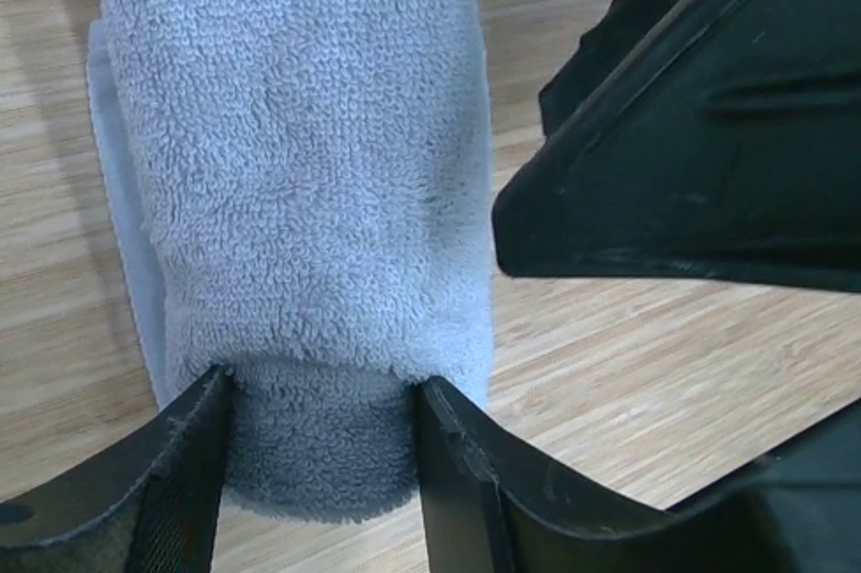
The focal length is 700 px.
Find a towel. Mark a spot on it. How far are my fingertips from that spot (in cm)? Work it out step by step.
Where the fingertips would meet: at (326, 393), depth: about 14.9 cm
Towel: at (291, 97), depth: about 12.7 cm
Ahead = object depth - fingertip depth = 12.7 - 14.9 = -2.2 cm
Right of the fingertips: about -0.6 cm
Down from the fingertips: about -5.7 cm
Distance = sqrt(ahead^2 + right^2 + down^2) = sqrt((-2.2)^2 + (-0.6)^2 + (-5.7)^2) = 6.1 cm
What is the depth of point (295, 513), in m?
0.139
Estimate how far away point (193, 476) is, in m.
0.111
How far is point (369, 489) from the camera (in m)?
0.138
